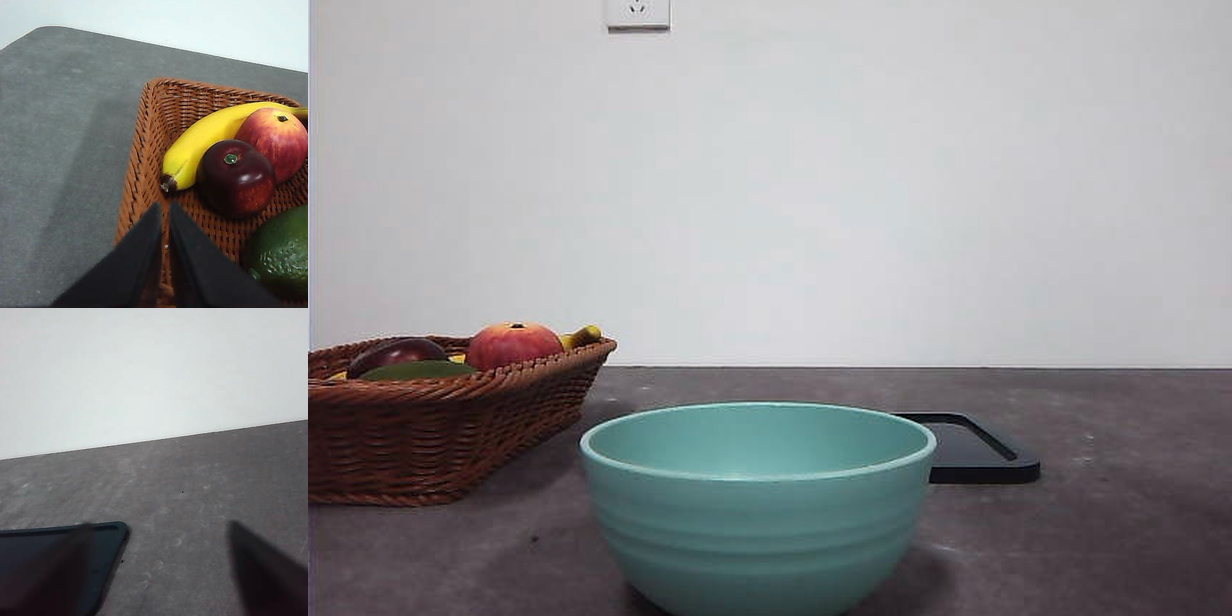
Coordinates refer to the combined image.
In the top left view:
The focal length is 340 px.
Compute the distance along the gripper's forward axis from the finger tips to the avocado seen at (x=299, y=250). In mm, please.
About 74 mm.
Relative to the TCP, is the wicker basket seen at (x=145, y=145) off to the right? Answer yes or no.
No.
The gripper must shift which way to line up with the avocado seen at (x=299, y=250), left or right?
Right.
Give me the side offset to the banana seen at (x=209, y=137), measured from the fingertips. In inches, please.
Right: 1.6 in.
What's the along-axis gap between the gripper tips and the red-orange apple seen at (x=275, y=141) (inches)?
About 7.3 in.
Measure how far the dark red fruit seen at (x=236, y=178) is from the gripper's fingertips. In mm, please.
About 150 mm.
